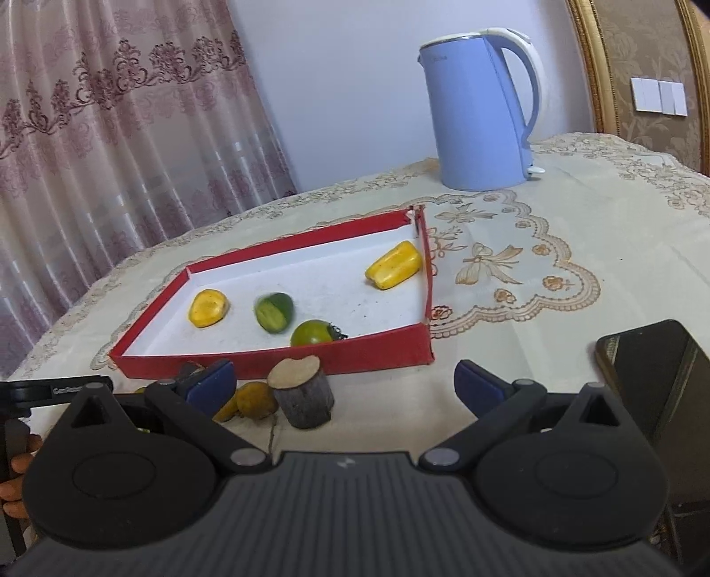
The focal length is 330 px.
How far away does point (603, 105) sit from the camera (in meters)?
0.56

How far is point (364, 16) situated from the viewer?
0.90 metres

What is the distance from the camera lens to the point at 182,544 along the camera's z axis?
3.2cm

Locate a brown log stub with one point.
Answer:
(304, 391)

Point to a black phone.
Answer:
(656, 368)

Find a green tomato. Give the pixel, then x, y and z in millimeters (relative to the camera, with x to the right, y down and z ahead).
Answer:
(311,333), at (-22, 35, 221)

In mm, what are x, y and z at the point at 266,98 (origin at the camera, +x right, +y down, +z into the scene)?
(-344, -802, 1264)

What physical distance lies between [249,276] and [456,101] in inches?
14.46

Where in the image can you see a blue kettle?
(477, 116)

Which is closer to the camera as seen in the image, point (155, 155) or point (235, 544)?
point (235, 544)

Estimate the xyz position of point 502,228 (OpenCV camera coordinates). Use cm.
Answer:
(16.8, -5.6, 32.2)

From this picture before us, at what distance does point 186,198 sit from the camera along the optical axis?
1073mm

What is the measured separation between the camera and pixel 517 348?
0.19m

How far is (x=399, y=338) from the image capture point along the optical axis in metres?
0.20

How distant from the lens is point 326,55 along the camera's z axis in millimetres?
1053

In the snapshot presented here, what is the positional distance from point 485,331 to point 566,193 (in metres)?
0.28

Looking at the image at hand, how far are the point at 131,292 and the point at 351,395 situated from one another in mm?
530

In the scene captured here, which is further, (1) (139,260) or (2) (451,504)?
(1) (139,260)

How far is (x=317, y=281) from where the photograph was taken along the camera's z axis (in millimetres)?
340

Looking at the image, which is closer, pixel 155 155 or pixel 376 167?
pixel 155 155

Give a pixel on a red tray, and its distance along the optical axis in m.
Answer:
[377, 357], 0.206 m

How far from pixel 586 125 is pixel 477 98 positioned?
68.5cm
